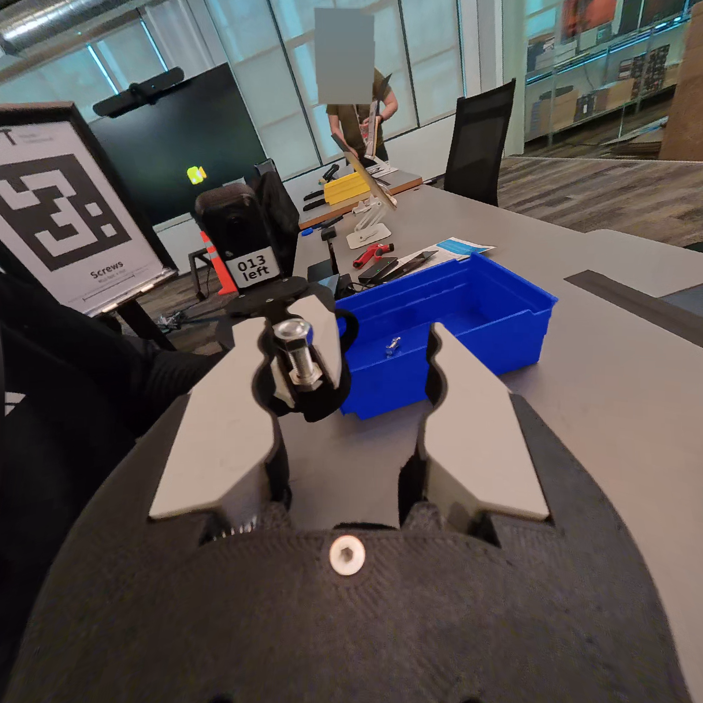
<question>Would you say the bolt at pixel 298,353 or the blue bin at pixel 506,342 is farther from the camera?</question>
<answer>the blue bin</answer>
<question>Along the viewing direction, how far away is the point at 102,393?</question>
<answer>approx. 0.33 m</answer>
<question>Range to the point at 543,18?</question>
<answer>approx. 3.68 m</answer>
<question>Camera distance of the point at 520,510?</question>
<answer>approx. 0.06 m</answer>
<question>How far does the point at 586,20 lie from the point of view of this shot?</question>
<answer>approx. 3.58 m</answer>
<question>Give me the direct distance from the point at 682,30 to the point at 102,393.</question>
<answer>approx. 6.50 m</answer>
